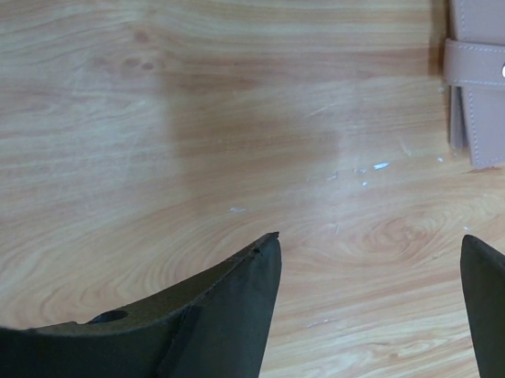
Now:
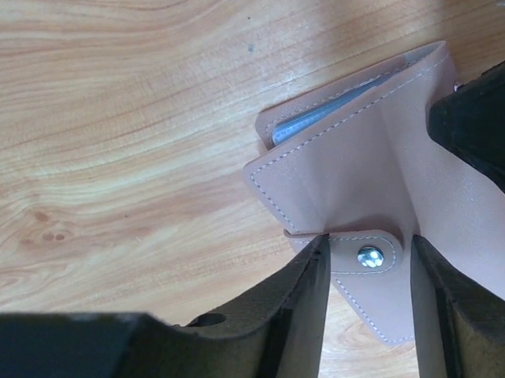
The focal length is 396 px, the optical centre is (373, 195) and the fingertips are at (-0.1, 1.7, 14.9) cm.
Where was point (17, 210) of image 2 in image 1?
[117, 21]
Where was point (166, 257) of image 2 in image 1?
[251, 119]
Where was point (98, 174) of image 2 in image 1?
[234, 14]
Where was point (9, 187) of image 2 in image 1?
out of view
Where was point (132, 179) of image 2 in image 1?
[265, 30]
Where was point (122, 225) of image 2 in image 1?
[226, 73]
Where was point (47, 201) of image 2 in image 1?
[161, 22]
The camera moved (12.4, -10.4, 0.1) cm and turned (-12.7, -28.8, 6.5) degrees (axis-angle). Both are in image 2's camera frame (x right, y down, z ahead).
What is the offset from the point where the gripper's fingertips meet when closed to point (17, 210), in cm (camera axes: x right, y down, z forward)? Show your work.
In image 1: (117, 21)
Lens distortion: small
Corrected for the turn = (117, 21) rotated by (12.7, 28.8, -6.5) degrees = (311, -34)
Disparity in x = 311 - 17 = 294 px
Pixels from centre = 311 - 373 = -62 px
Depth = (focal length × move right - pixels from centre × move ahead) / disparity = (396 × 12.4 - (-62) × 0.1) / 294 = (4910.4 - (-6.2)) / 294 = 4916.6 / 294 = 16.7 cm
Right of the camera ≈ -15.2 cm
Down from the camera ≈ 0.6 cm
From the fingertips = (right, down, depth) - fingertips = (-15.2, 0.6, 16.7) - (-0.1, 1.7, 14.9) = (-15.1, -1.1, 1.8) cm
Would closing now pinch that exact spot? no
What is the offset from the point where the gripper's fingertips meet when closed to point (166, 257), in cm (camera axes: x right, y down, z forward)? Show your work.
In image 1: (251, 119)
Lens distortion: small
Corrected for the turn = (251, 119) rotated by (12.7, 28.8, -6.5) degrees = (441, 28)
Disparity in x = 441 - 166 = 275 px
Pixels from centre = 441 - 373 = 68 px
Depth = (focal length × move right - pixels from centre × move ahead) / disparity = (396 × 12.4 - 68 × 0.1) / 275 = (4910.4 - 6.8) / 275 = 4903.6 / 275 = 17.8 cm
Right of the camera = (x - centre x) × depth / focal length = (166 - 373) × 17.8 / 396 = -9.3 cm
Down from the camera = (y - centre y) × depth / focal length = (257 - 195) × 17.8 / 396 = 2.8 cm
From the fingertips = (right, down, depth) - fingertips = (-9.3, 2.8, 17.8) - (-0.1, 1.7, 14.9) = (-9.2, 1.1, 2.9) cm
Would closing now pinch that exact spot? no
